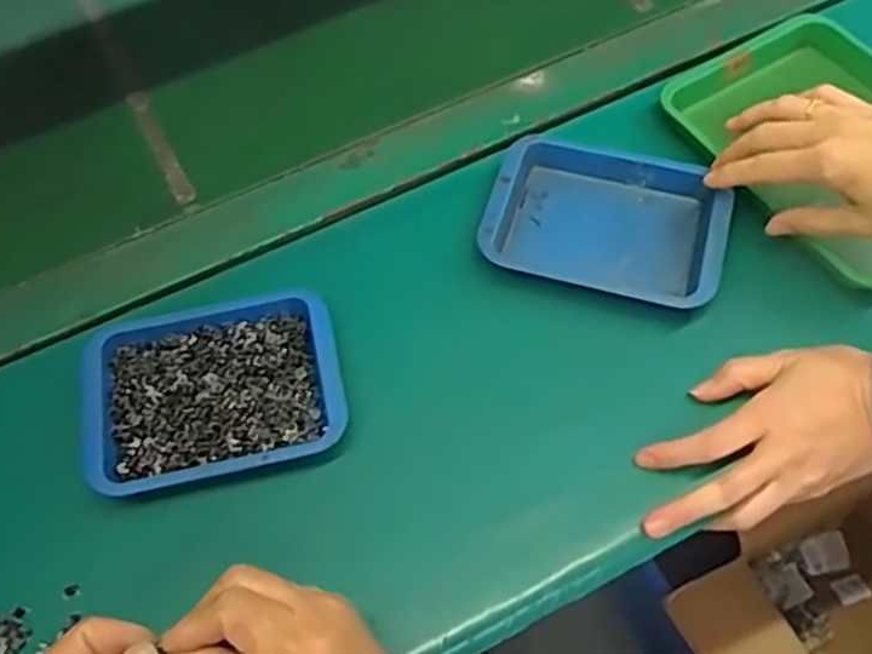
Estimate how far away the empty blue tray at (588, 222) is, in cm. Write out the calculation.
Edges: (490, 191), (725, 246)
True span ≈ 16.7 cm
Span in the image = √((725 − 490)² + (246 − 191)²) = 241 px
Focal length ≈ 830 px
Distance from the camera = focal length × true span ÷ span in the image = 830 × 16.7 ÷ 241 = 57.5 cm
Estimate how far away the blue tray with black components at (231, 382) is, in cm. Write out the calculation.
Edges: (81, 418), (340, 367)
True span ≈ 16.6 cm
Span in the image = √((340 − 81)² + (418 − 367)²) = 264 px
Distance from the camera = focal length × true span ÷ span in the image = 830 × 16.6 ÷ 264 = 52.2 cm
